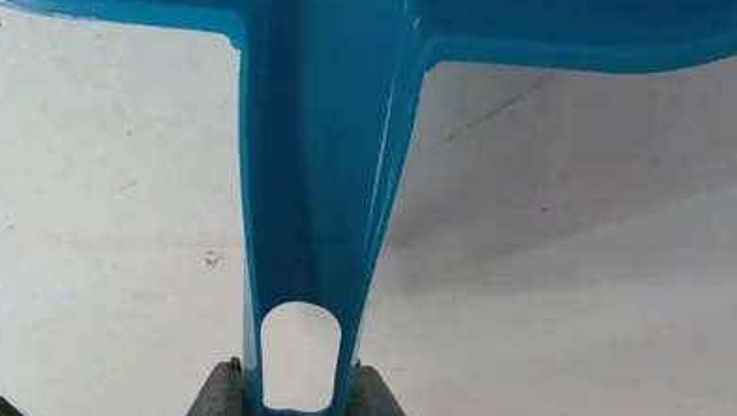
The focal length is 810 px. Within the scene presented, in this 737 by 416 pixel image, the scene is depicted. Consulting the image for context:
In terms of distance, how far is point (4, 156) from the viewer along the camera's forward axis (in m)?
0.14

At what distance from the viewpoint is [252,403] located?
119mm

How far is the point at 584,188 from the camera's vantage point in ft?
0.48

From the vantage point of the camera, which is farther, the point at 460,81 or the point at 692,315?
the point at 692,315

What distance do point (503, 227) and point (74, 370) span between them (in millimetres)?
103

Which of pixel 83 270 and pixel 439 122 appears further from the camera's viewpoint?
pixel 83 270

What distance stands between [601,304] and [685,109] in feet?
0.15

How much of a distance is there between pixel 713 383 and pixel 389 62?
0.406 feet

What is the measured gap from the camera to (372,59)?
103 mm

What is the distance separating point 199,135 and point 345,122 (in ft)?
0.14

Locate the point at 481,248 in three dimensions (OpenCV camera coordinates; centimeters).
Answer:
(2.1, 0.8, 15.7)

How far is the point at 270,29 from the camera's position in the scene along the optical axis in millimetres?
100

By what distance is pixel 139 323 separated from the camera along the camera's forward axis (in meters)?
0.17

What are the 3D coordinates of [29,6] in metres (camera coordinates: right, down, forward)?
(-0.039, -0.023, 0.094)

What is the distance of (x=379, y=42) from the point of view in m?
0.10

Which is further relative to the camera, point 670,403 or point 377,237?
point 670,403

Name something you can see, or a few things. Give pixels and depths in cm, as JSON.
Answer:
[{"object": "blue dustpan", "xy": [332, 177], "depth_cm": 10.8}]

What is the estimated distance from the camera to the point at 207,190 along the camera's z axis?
0.15 meters
